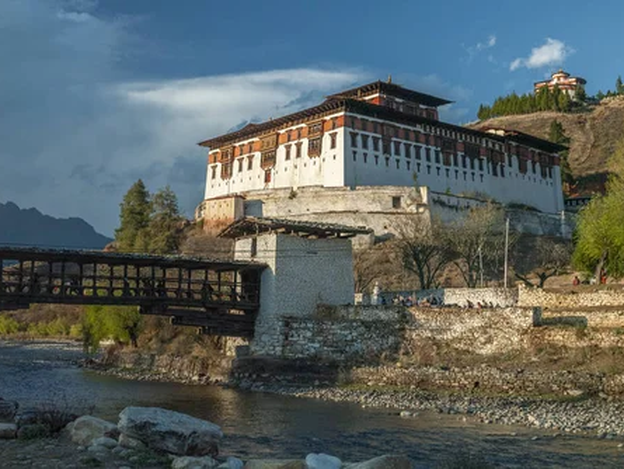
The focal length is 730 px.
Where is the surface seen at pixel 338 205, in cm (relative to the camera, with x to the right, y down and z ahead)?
(257, -279, 7080)

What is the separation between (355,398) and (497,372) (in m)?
6.10

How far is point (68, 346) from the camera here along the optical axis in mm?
69950

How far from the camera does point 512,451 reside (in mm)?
20063

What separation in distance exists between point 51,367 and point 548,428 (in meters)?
36.0

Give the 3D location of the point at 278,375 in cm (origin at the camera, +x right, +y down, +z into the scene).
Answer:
(-176, 735, 3800)

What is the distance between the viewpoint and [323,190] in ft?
237

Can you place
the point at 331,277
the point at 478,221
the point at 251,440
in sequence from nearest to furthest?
the point at 251,440, the point at 331,277, the point at 478,221

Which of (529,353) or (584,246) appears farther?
(584,246)

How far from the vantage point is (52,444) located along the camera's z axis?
15180mm

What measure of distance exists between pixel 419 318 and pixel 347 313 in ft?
14.8

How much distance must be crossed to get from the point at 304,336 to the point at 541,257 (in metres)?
35.7

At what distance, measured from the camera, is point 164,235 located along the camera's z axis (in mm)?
74332

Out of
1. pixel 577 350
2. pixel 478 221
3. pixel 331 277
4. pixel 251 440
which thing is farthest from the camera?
pixel 478 221

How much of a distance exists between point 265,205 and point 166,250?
1103 centimetres

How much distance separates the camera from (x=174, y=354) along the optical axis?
44.9 m

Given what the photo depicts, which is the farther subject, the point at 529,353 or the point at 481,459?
the point at 529,353

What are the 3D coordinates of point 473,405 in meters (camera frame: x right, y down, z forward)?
(6.17, 6.52, 28.10)

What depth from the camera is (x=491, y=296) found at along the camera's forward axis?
42265mm

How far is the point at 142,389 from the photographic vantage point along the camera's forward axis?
117 feet

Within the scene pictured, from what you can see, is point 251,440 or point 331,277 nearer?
point 251,440

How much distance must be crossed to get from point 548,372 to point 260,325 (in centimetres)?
1624

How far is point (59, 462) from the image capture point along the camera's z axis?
13490 millimetres
